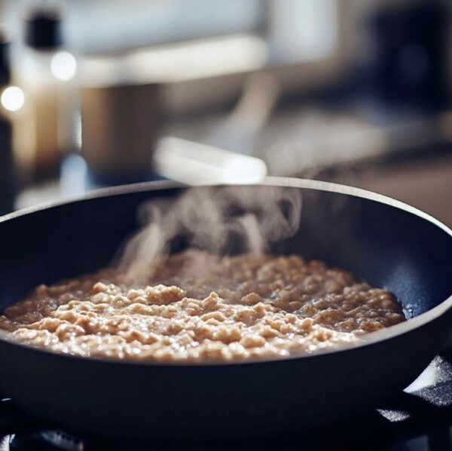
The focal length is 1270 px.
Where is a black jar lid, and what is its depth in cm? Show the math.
Position in the image: (43, 29)
Opposite edges: (38, 48), (48, 10)
Size in pixels = √((48 − 38)² + (48 − 10)²) = 39 px
Actual size ≈ 4.3 cm
Depth = focal length × actual size ÷ size in pixels = 1270 × 4.3 ÷ 39 = 140.0 cm
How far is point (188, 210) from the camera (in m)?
1.152
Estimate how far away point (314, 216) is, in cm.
112.7
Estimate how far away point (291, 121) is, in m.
1.707
